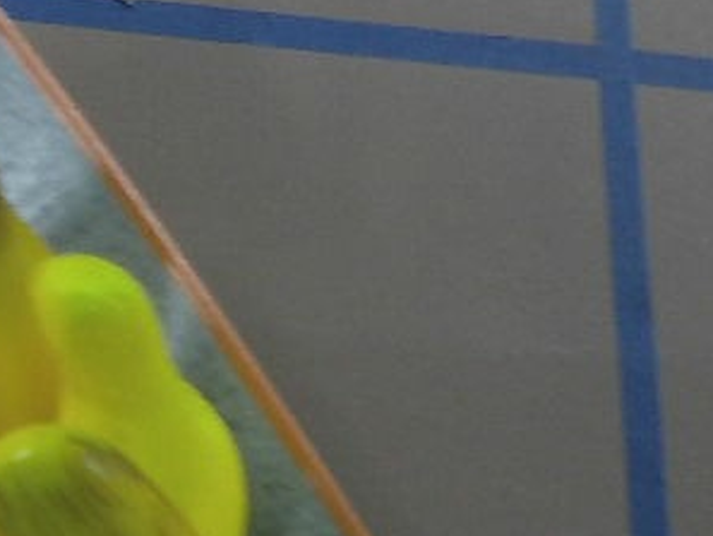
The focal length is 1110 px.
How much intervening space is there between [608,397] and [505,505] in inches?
1.55

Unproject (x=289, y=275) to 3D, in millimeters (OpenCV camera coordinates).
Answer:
(-17, 2, 281)

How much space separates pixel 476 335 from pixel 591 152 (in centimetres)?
6.2

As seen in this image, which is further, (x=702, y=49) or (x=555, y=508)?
(x=702, y=49)

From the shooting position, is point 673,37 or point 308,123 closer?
point 308,123

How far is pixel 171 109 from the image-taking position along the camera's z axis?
28.6 cm

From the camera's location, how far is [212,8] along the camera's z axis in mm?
296

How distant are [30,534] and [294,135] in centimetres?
18.7

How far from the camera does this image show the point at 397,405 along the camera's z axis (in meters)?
0.279

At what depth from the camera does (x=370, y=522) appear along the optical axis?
0.269 meters

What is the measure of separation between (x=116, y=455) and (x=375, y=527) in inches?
6.10

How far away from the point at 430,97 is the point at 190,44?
0.066 meters

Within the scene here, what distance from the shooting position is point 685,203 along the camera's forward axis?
31.2 cm

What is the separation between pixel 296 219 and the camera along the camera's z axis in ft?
0.938

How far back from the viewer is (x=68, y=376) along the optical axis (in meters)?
0.174

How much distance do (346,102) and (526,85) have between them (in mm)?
50

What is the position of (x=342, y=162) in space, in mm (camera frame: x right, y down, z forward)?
(-4, -28, 293)

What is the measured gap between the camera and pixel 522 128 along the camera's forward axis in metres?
0.308

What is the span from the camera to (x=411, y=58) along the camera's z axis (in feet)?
1.003

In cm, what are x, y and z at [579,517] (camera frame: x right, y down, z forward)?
(5.4, 6.1, 28.2)
